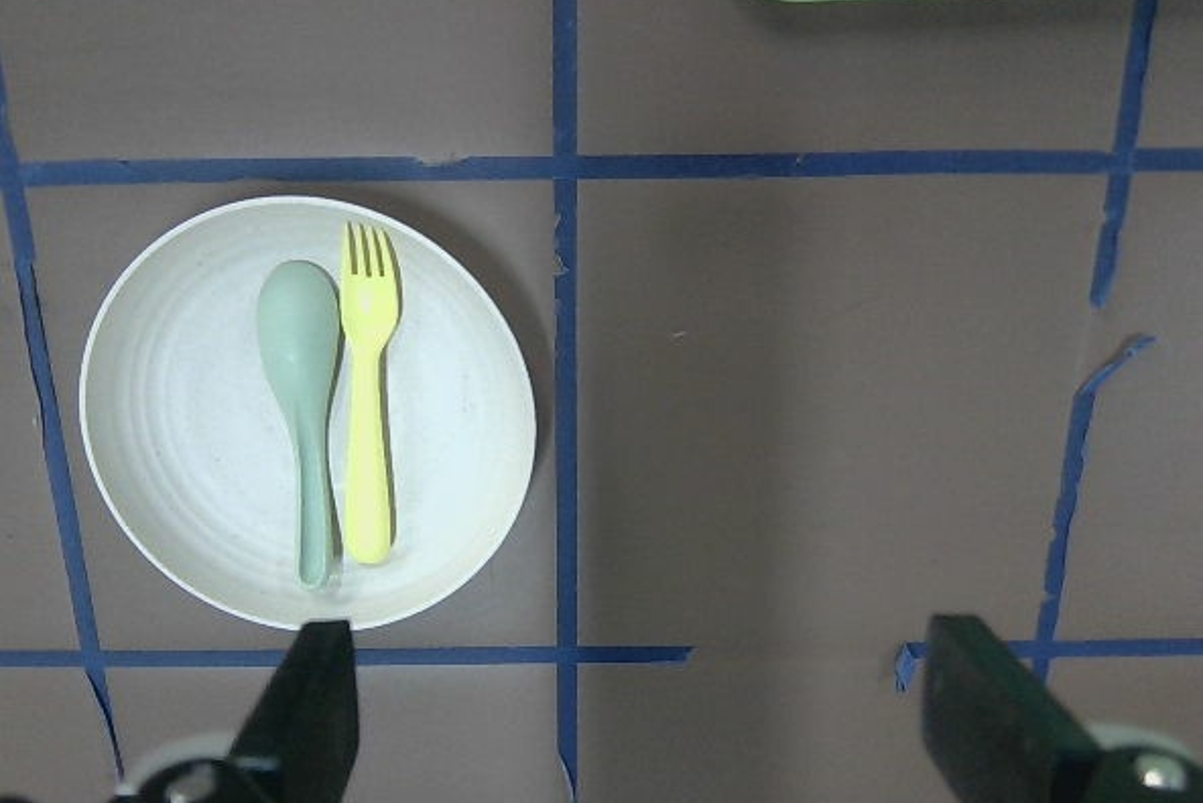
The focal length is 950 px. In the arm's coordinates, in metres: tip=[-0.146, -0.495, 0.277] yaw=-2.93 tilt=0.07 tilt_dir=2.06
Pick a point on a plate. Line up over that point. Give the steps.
Plate: pixel (183, 431)
Where the gripper would land: (595, 326)
Offset right in the image: about -0.190 m
Offset up in the image: about -0.044 m
Image right, in the arm's axes = (cos(yaw), sin(yaw)) = (cos(-2.93), sin(-2.93)) = (-0.978, -0.210)
Image up, in the arm's axes = (-sin(yaw), cos(yaw)) = (0.210, -0.978)
Move = offset right * image right + offset up * image up = -0.190 * (-0.978, -0.210) + (-0.044) * (0.210, -0.978) = (0.177, 0.083) m
New position = tip + move = (-0.146, -0.495) + (0.177, 0.083) = (0.031, -0.412) m
Distance to move = sqrt(0.177^2 + 0.083^2) = 0.195 m
Lined up already (within 0.02 m)? 0.195 >= 0.02, so no
